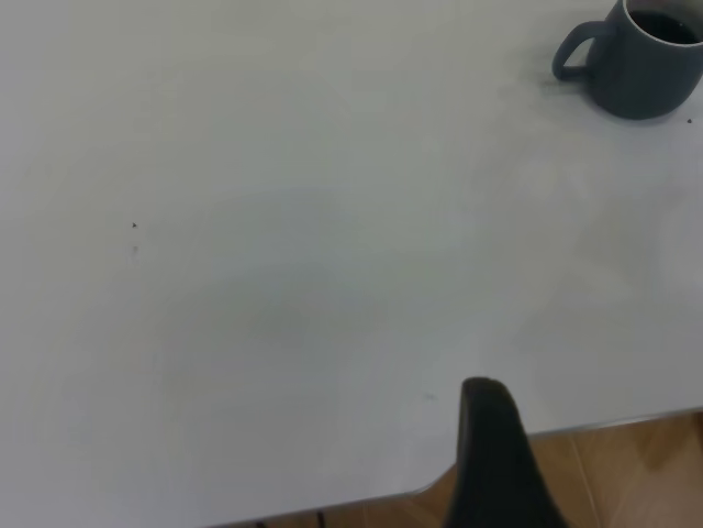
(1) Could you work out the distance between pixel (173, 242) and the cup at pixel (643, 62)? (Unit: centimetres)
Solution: 39.4 centimetres.
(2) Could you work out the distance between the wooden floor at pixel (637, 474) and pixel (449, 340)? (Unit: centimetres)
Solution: 89.1 centimetres.
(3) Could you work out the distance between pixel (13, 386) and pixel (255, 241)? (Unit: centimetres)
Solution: 19.9 centimetres.
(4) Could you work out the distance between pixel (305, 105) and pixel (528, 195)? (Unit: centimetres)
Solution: 20.8 centimetres.
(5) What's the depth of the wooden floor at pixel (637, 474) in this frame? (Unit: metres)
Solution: 1.212 metres.
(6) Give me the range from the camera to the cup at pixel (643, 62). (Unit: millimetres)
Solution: 532 millimetres.
